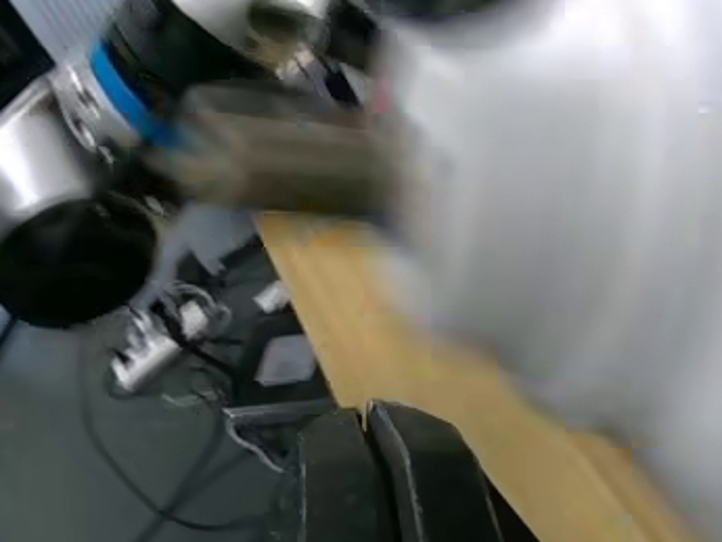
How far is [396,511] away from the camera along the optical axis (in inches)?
2.76

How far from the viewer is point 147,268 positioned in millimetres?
337

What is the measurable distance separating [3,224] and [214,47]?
0.11 metres

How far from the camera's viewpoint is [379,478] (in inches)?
2.97

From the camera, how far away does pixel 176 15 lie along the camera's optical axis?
10.60 inches

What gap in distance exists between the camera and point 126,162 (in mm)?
306

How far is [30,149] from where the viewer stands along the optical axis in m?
0.30

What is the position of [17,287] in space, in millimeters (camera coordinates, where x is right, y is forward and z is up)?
(-136, 315, -7)

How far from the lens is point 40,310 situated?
1.071ft

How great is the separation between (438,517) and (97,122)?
0.27 meters

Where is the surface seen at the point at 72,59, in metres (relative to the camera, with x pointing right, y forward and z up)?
(-0.108, 0.306, 0.078)

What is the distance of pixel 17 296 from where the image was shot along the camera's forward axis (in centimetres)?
31.7

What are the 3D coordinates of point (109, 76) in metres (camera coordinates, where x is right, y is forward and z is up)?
(-0.089, 0.291, 0.069)

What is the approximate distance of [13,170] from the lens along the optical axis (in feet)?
0.99

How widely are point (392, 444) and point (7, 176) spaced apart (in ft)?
0.88
